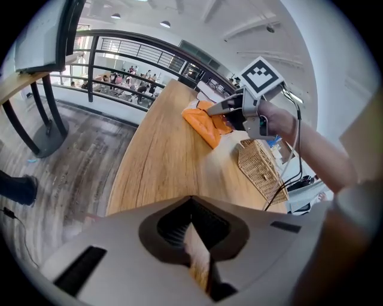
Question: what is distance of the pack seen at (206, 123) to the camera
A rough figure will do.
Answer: 26 cm

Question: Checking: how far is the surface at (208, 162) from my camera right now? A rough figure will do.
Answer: 23 cm

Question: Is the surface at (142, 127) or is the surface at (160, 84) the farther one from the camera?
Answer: The surface at (160, 84)

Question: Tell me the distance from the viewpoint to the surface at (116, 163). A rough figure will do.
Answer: 71 cm

